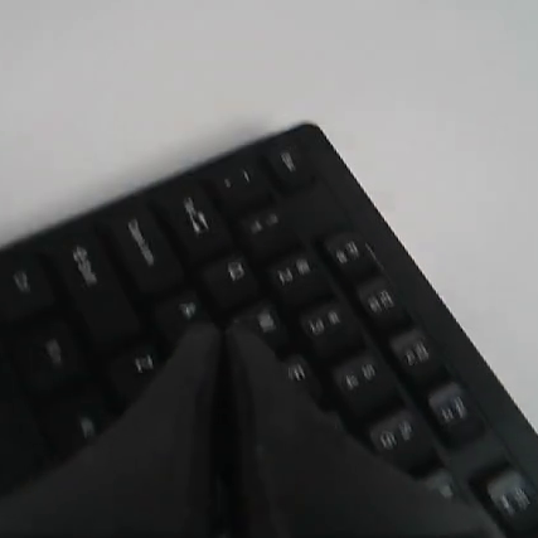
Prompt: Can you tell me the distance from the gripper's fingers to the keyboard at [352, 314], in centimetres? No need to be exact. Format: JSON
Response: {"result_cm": 8}

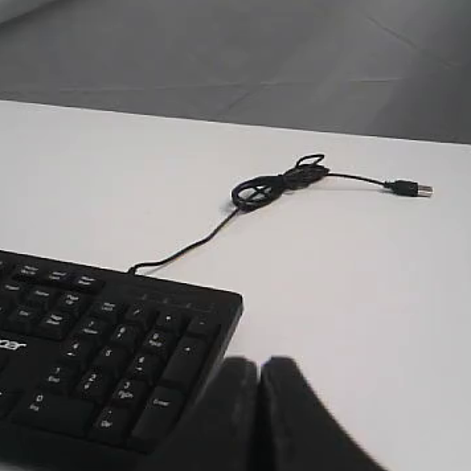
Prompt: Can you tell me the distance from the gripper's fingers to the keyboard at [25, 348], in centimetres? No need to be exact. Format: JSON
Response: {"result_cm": 26}

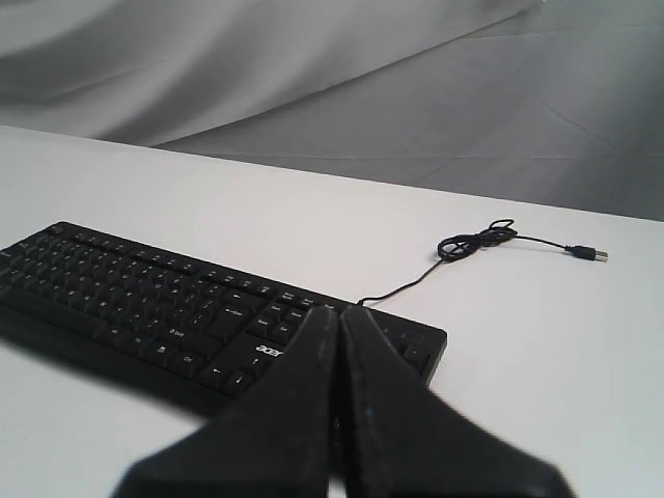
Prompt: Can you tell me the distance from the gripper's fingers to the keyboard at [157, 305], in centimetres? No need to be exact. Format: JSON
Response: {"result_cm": 34}

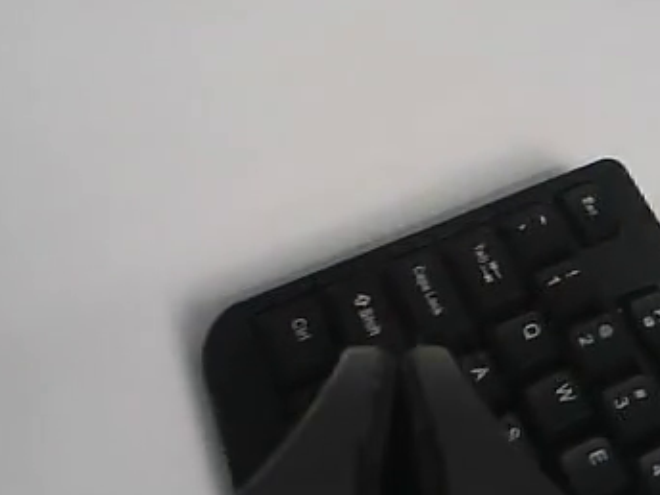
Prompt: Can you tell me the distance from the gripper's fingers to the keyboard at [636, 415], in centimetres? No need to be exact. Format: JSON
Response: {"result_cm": 15}

